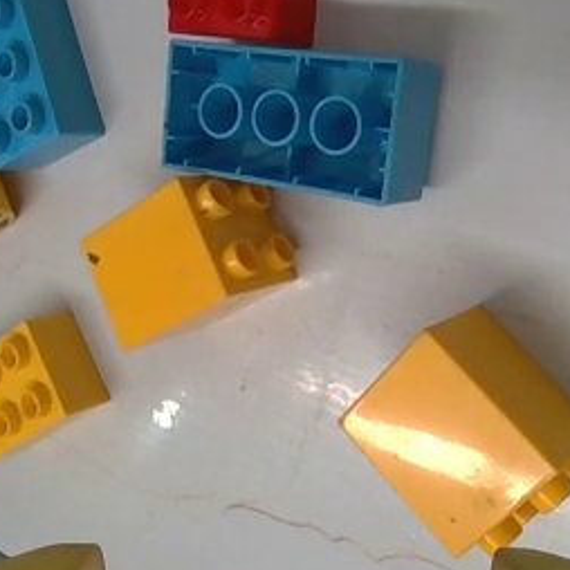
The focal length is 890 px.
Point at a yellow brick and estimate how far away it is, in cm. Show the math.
Position in the image: (472, 425)
Opposite edges: (397, 360), (547, 510)
Span in the image = √((547 − 397)² + (510 − 360)²) = 212 px
Real span ≈ 4.2 cm
Depth = focal length × real span / span in the image = 890 × 4.2 / 212 = 17.6 cm
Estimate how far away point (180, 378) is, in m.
0.259
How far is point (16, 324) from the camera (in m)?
0.295
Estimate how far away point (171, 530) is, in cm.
26.9
